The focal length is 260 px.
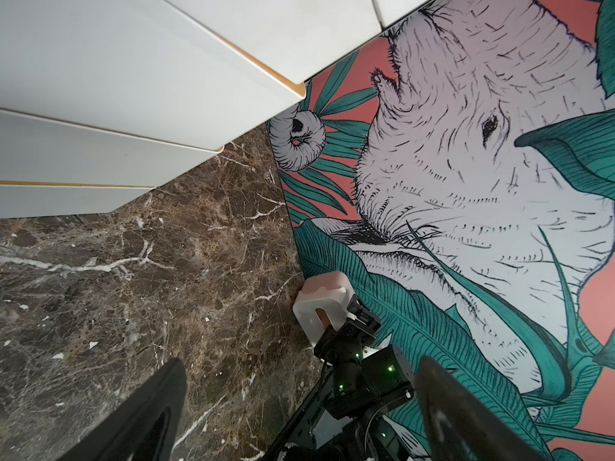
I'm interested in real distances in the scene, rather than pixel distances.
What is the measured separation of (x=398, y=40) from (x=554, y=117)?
13.79 inches

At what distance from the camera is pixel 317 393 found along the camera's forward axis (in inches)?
22.75

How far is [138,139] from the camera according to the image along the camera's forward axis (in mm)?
172

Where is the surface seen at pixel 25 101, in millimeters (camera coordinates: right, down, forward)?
(-131, -56, 114)

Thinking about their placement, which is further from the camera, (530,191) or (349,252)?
(349,252)

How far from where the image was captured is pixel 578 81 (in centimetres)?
47.3

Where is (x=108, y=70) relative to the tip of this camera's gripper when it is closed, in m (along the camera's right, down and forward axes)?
(-0.085, -0.115, 0.014)

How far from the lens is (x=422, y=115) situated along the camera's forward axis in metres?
0.593

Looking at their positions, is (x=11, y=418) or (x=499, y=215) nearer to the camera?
(x=11, y=418)

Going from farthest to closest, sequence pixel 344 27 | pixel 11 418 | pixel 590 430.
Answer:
pixel 590 430
pixel 11 418
pixel 344 27

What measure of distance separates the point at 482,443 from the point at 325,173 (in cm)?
67.3

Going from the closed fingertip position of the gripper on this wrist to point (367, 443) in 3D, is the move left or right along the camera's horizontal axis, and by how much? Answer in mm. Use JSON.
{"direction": "right", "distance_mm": 82}

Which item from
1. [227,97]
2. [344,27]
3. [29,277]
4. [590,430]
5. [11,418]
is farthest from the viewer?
[590,430]

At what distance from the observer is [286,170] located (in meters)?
0.762

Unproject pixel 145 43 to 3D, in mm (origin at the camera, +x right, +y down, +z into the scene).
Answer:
(-67, -72, 103)

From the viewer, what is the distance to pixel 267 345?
1.622 feet

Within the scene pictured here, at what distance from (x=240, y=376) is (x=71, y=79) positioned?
42.5 cm

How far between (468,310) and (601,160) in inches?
13.33

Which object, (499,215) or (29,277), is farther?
(499,215)

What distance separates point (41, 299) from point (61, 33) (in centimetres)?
26.3

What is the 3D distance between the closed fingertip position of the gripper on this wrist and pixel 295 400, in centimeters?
50.5

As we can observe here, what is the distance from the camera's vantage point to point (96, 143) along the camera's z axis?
0.163 metres

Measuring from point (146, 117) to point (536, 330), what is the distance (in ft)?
2.315

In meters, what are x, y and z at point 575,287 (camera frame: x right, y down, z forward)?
(0.489, 0.097, 0.495)

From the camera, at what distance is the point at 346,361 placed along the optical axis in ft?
1.413

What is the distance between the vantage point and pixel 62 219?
270 mm

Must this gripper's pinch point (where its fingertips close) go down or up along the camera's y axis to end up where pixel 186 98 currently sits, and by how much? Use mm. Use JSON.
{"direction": "up", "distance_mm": 119}
